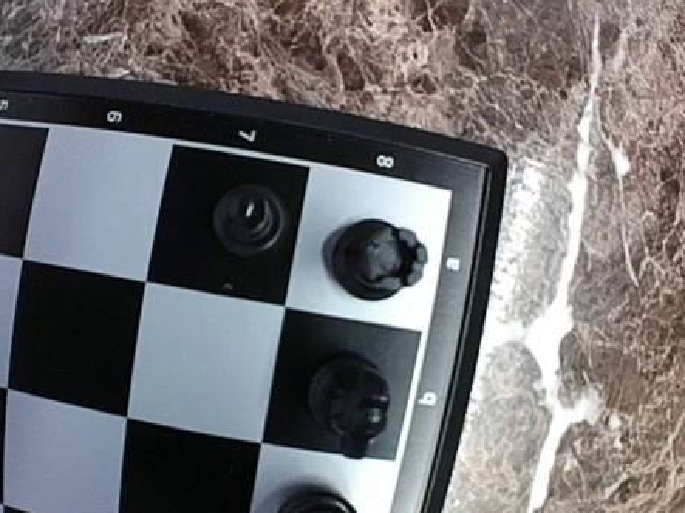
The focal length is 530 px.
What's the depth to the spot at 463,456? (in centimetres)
13.6
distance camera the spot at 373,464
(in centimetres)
11.7
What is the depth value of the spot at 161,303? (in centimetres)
11.2
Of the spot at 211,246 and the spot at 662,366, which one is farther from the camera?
spot at 662,366
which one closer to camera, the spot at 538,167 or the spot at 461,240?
spot at 461,240
